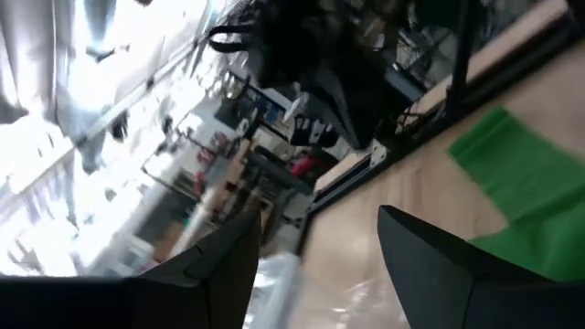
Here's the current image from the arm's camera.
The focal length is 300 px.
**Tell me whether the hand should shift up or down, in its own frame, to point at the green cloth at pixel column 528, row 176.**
down

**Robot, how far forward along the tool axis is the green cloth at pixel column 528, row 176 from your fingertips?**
0.256 metres

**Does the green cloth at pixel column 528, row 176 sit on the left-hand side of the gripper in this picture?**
no

